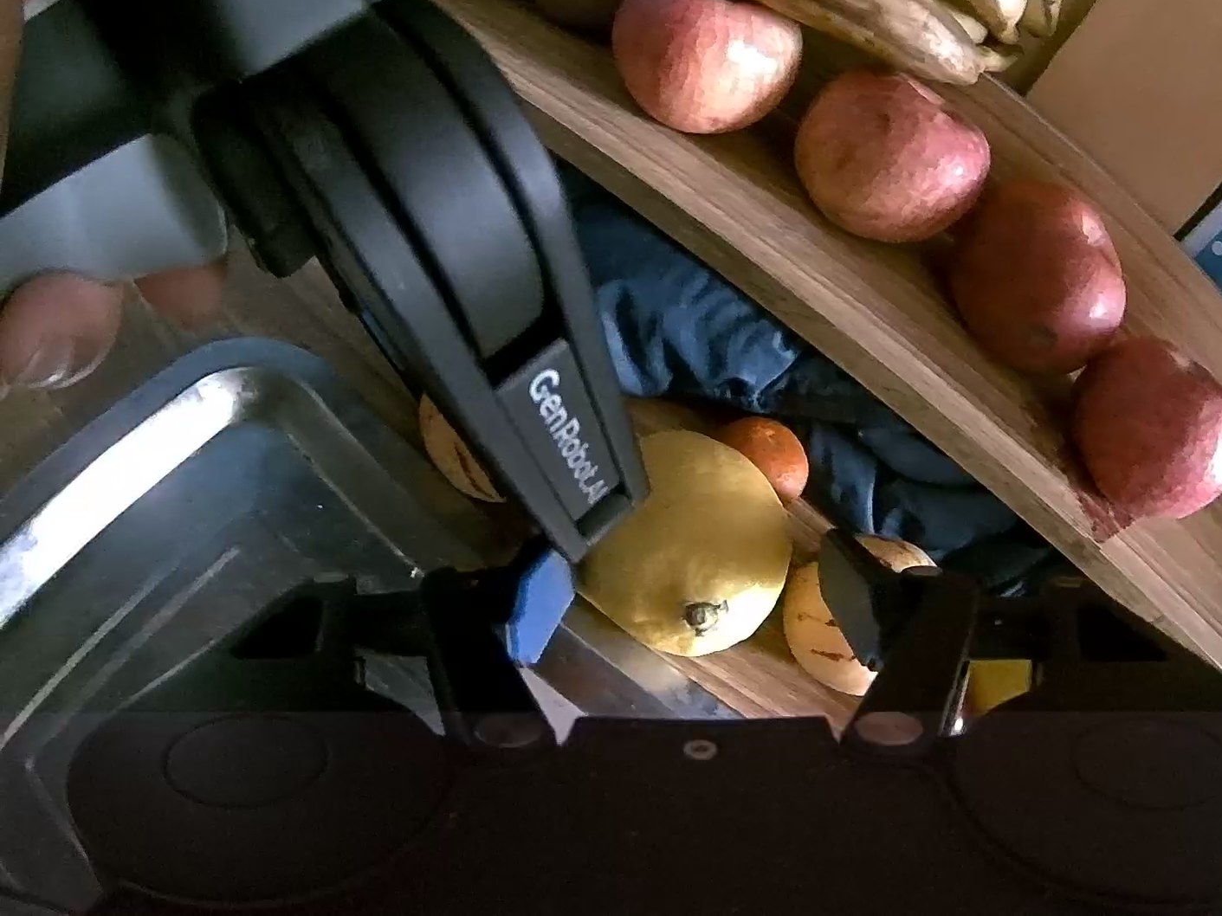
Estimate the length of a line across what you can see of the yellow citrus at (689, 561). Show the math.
Actual span ≈ 5.5 cm
Opposite edges: (648, 648), (741, 452)
Apparent span = √((741 - 648)² + (648 - 452)²) = 217 px
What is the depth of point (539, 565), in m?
0.103
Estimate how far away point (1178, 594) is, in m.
0.189
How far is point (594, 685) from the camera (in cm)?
15.4
